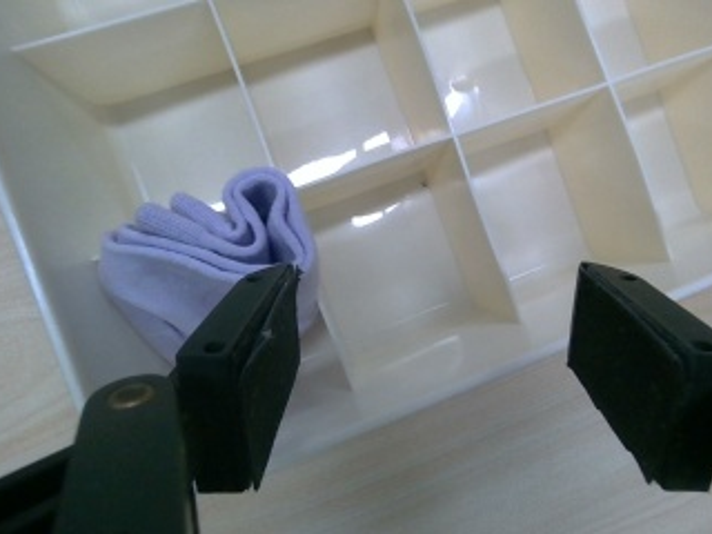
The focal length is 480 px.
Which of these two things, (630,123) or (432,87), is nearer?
(432,87)

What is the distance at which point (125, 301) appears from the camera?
0.139 meters

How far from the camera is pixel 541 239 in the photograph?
0.201 meters

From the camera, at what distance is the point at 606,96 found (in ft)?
0.515

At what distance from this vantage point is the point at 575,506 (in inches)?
7.98

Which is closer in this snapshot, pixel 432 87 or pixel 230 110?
pixel 432 87

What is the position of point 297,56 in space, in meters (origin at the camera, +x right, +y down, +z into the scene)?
(-0.023, -0.084, 0.194)

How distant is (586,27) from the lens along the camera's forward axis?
155 millimetres

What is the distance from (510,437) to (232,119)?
173 mm

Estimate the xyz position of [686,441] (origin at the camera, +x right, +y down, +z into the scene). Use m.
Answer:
(0.048, 0.026, 0.067)

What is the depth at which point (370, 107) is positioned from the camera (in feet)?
0.643

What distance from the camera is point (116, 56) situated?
159mm

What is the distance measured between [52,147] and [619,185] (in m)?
0.183

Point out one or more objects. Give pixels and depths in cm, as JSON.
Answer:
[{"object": "box", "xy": [54, 67], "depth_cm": 15.4}, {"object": "folded lilac sock", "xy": [194, 261], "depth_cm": 12.1}, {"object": "table", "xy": [497, 468], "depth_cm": 20.0}]

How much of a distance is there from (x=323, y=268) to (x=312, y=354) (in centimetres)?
3.5

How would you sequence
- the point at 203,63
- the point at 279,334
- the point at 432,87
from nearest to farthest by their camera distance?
the point at 279,334, the point at 432,87, the point at 203,63

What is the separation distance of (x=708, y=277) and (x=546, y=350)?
0.052m

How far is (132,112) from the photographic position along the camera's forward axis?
0.189 m
